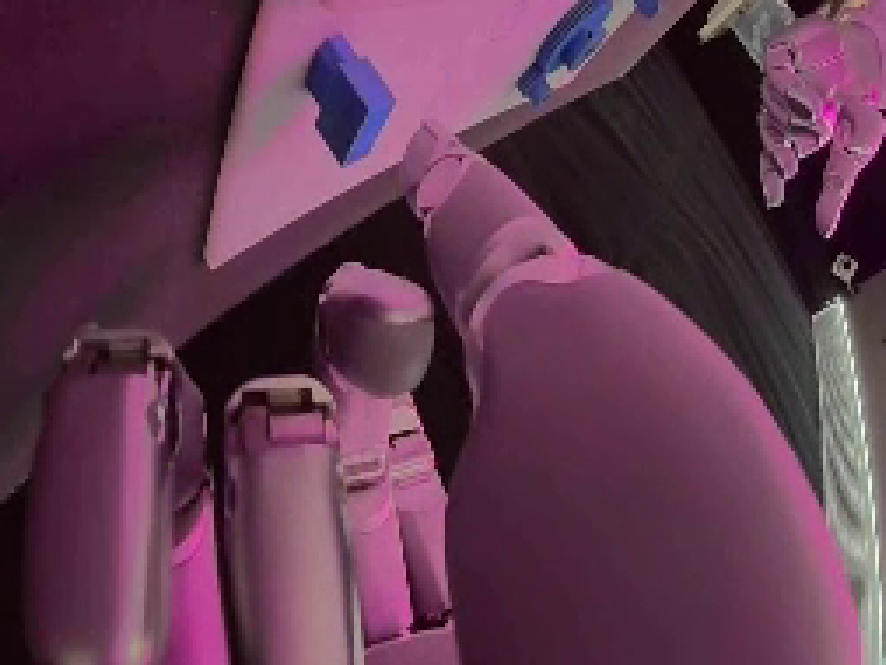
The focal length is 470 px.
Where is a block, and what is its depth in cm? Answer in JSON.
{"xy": [348, 96], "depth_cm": 12.1}
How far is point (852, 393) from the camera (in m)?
2.053
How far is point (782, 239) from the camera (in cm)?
269.8
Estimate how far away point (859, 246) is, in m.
2.467
